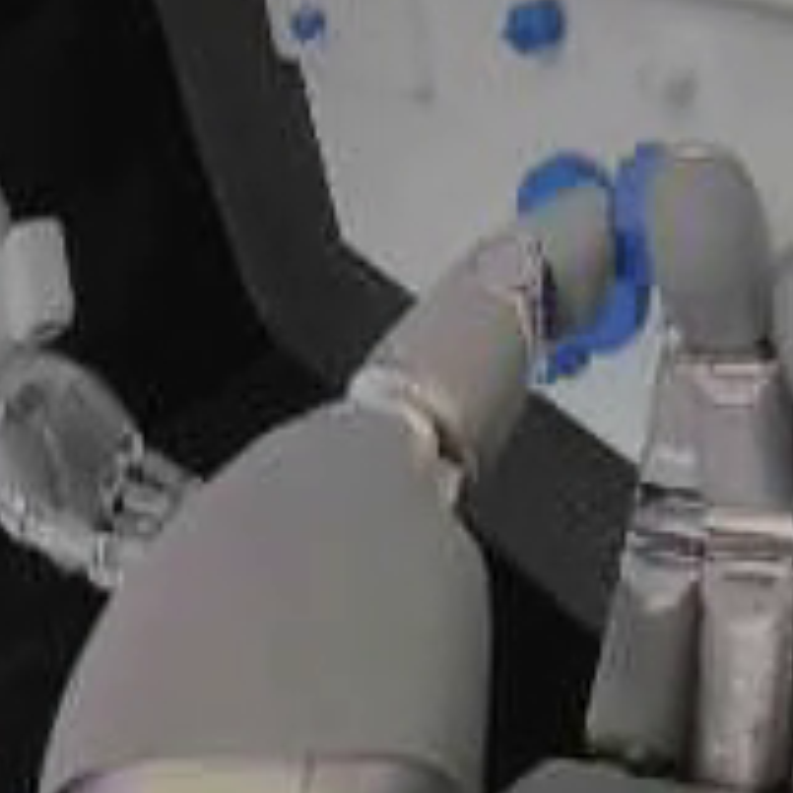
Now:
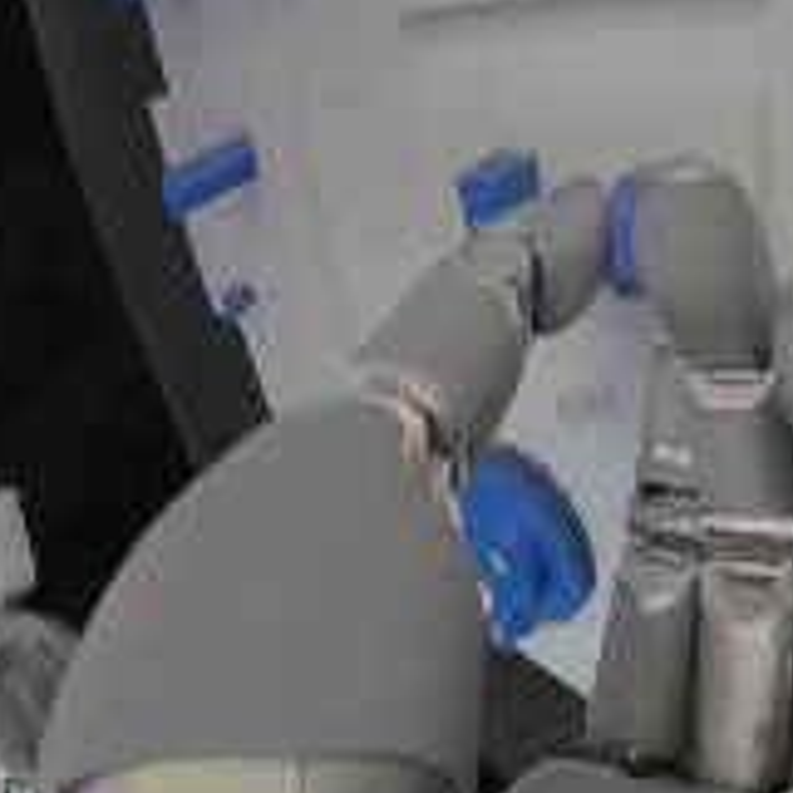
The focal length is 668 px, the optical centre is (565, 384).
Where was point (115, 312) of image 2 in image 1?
[167, 87]
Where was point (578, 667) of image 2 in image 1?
[618, 413]
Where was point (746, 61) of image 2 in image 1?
out of view
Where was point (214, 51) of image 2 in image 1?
out of view
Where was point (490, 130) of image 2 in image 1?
out of view
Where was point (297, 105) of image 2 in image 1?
out of view
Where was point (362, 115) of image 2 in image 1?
out of view
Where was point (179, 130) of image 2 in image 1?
out of view
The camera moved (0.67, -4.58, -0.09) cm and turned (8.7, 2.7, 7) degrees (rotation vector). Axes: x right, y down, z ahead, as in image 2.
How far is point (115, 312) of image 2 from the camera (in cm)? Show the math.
Match in image 1: (167, 87)
Lens distortion: too large to triangulate
Estimated depth ~ 65.1 cm
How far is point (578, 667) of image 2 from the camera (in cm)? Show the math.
Match in image 1: (618, 413)
Lens distortion: too large to triangulate
Estimated depth ~ 26.7 cm
